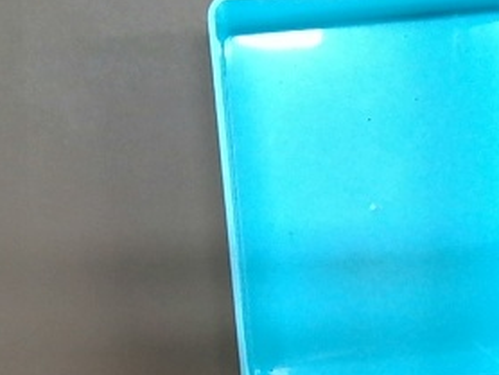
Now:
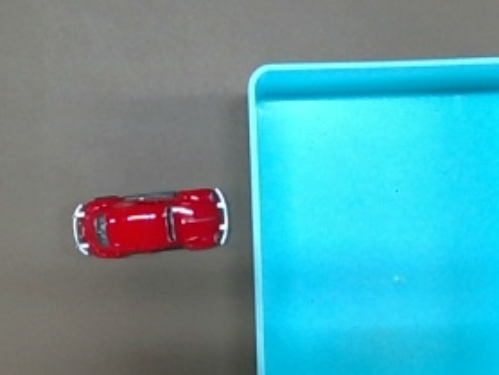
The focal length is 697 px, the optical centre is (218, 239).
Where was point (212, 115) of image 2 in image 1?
[185, 52]
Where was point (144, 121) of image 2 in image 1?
[118, 61]
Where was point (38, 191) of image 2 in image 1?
[19, 134]
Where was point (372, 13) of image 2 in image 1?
out of view
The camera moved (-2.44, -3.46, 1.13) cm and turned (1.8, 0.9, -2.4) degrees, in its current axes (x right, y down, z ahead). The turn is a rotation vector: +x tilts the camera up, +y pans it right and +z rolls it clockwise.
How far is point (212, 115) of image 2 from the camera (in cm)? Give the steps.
Same point in image 1: (185, 52)
Lens distortion: small
Without the rotation = (185, 52) rotated by (-1.8, -0.9, 2.4) degrees = (182, 74)
Disparity in y = 74 - 115 = -41 px
Pixels from centre = 74 - 239 = -165 px
Depth = (focal length * move down - pixels from centre * move ahead) / disparity = (697 * (-3.46) - (-165) * 1.13) / (-41) = (-2411.62 - (-186.45)) / (-41) = -2225.17 / (-41) = 54.3 cm
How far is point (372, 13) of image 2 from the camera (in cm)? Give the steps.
Same point in image 1: out of view, so can't triangulate
Estimated depth ~ 52.3 cm
